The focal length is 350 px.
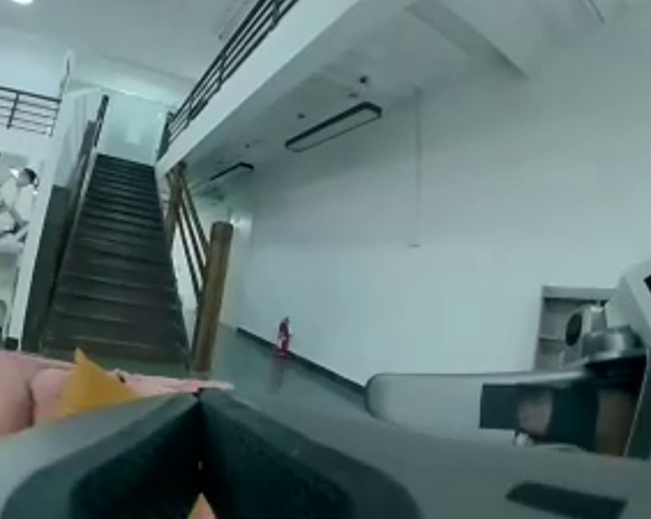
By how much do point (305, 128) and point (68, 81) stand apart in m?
4.564

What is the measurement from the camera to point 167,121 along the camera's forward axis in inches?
229.92

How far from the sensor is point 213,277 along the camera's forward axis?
2774 millimetres

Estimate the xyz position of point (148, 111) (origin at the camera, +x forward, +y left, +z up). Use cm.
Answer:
(566.2, 319.7, 284.5)

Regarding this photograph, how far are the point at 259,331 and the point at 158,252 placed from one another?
5.554ft

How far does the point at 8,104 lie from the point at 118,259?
13.466ft

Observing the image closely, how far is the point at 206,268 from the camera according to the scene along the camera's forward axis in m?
2.806

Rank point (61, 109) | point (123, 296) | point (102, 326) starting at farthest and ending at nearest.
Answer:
point (123, 296)
point (102, 326)
point (61, 109)

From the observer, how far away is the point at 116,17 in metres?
4.250

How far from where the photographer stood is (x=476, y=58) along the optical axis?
2.489 meters

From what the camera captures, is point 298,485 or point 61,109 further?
point 61,109

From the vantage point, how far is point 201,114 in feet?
12.517

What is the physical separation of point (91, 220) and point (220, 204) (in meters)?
2.139

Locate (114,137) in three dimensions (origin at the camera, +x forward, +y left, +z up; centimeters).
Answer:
(528.4, 371.3, 225.3)

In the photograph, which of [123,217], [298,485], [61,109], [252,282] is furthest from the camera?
[252,282]

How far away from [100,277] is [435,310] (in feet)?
9.721

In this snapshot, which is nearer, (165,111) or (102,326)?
(102,326)

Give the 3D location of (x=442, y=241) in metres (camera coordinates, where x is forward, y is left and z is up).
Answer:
(2.832, -0.901, 0.132)

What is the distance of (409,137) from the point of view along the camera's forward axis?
313.7 centimetres

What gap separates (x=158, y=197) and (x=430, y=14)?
4419 millimetres

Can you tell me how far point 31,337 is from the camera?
1865mm

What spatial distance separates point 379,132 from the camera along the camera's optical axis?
3.404 meters

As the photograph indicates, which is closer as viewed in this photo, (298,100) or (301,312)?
(298,100)
